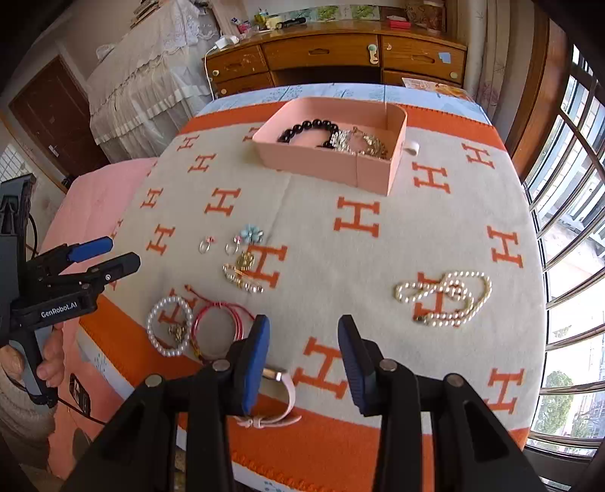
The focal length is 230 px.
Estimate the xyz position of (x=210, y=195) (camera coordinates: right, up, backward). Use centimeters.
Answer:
(-12.9, 9.1, -29.5)

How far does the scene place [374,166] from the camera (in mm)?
205

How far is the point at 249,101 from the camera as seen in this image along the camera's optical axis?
419 millimetres

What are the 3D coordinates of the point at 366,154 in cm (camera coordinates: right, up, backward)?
(7.8, 13.2, -25.8)

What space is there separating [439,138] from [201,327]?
394 millimetres

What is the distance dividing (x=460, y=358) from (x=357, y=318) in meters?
0.102

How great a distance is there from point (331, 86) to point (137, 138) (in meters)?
1.577

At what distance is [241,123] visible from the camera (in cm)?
37.1

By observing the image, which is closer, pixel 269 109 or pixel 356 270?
pixel 356 270

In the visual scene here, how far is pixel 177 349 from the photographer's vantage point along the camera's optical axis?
203 mm

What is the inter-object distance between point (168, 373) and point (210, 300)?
9.9 cm

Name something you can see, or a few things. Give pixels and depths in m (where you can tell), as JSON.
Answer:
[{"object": "pearl clip", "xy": [242, 280], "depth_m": 0.226}, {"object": "black bead bracelet", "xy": [306, 126]}, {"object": "pearl necklace", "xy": [446, 299]}, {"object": "pink box", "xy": [314, 161], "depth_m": 0.241}, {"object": "pearl bracelet", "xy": [169, 325]}, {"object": "pink-strap watch", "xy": [281, 401], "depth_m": 0.170}]

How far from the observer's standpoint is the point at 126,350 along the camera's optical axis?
0.721 ft

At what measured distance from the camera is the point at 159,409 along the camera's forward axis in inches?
2.01

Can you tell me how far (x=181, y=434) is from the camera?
0.533ft

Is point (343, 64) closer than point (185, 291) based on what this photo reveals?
No

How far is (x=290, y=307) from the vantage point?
204mm

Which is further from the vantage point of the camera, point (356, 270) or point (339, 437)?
point (356, 270)
